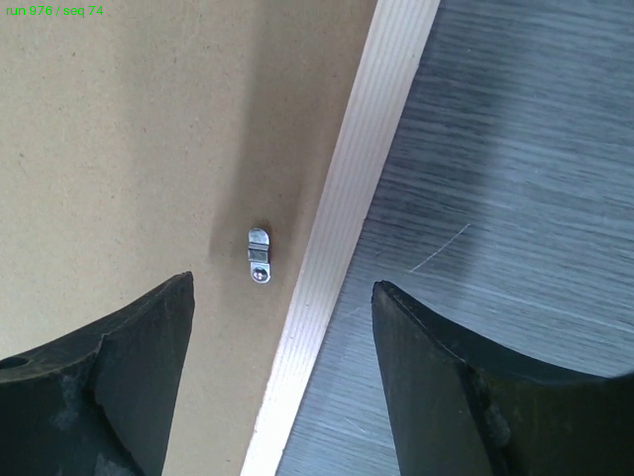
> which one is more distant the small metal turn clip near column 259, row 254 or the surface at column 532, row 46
The small metal turn clip near column 259, row 254
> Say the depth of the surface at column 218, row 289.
18.2 centimetres
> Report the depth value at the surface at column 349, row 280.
16.9 centimetres
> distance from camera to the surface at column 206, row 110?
15.1 centimetres
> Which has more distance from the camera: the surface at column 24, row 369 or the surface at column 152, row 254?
The surface at column 152, row 254
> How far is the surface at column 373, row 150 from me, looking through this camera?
14.5 centimetres
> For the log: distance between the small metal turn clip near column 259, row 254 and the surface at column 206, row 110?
5.8 centimetres
